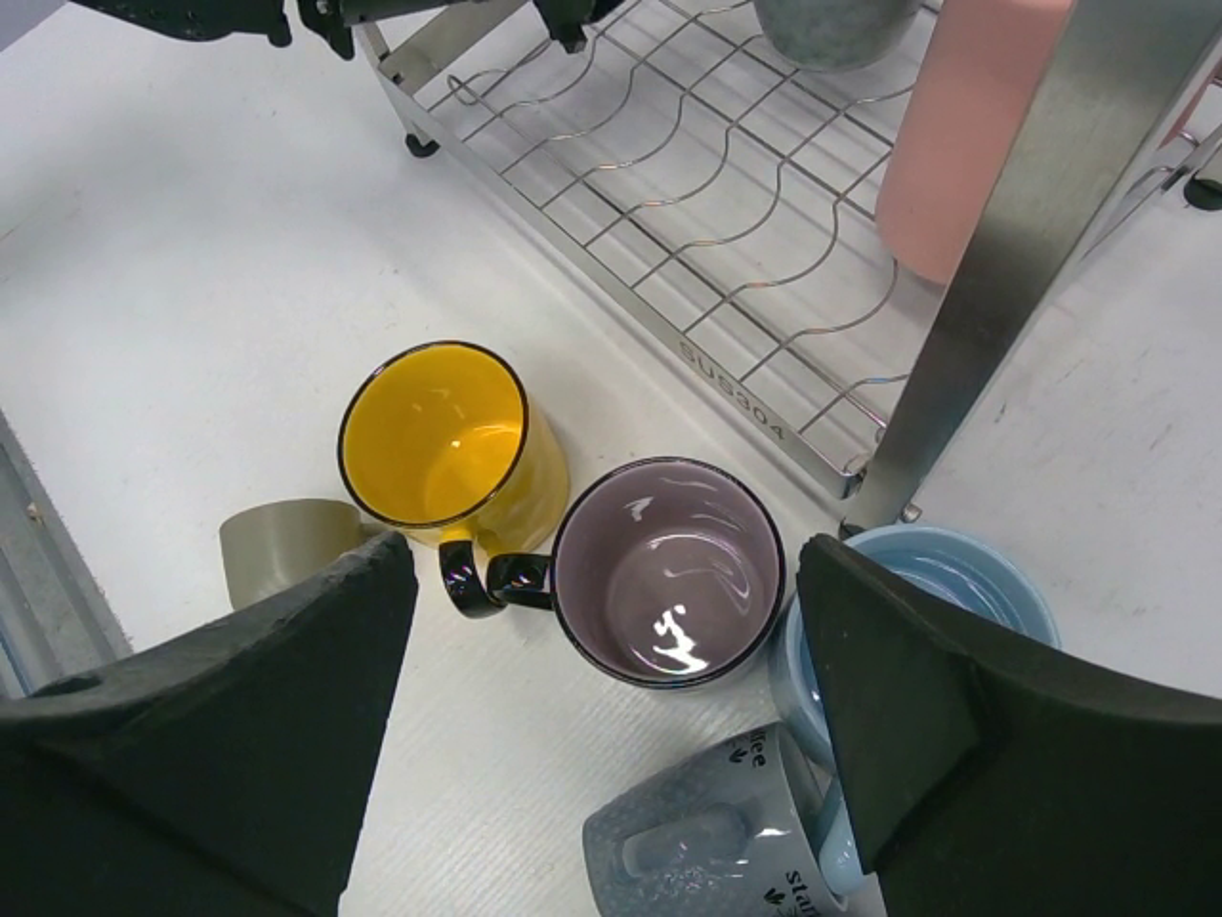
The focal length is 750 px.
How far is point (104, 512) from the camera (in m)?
0.445
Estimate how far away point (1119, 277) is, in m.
0.378
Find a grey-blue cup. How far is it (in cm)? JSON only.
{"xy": [728, 835], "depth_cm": 26.2}
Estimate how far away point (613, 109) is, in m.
0.483
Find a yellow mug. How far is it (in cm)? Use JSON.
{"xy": [451, 457], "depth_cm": 40.5}
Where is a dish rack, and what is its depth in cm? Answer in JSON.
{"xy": [701, 172], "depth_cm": 45.1}
